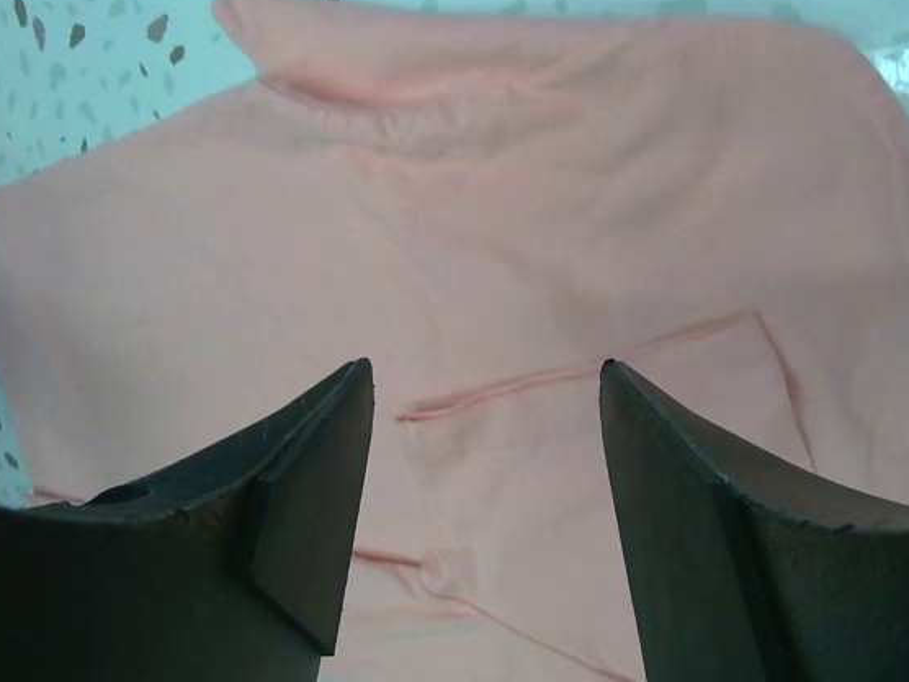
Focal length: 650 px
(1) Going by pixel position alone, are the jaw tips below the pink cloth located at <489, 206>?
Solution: Yes.
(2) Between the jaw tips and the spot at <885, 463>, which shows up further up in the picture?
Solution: In the picture, the jaw tips appear further up.
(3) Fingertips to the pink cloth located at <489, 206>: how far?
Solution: The gap from the gripper tips to the pink cloth located at <489, 206> is around 15.0 cm.
